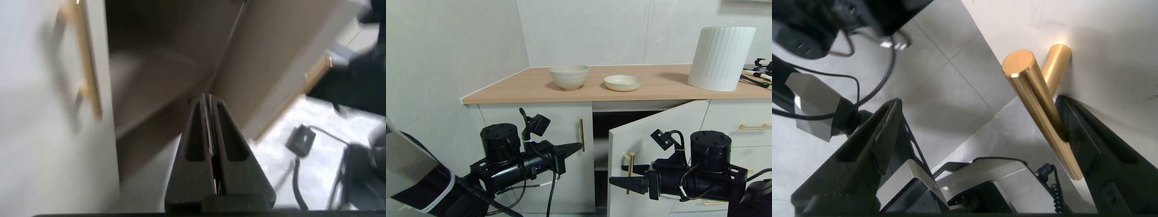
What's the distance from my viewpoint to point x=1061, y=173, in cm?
Somewhere near 70.7 cm.
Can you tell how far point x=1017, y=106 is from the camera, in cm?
That's 90.8 cm.
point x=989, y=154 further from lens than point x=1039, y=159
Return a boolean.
True
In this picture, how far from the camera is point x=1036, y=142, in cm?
78.7 cm.
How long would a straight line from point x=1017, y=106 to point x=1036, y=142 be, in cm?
Best guess: 19.3 cm.
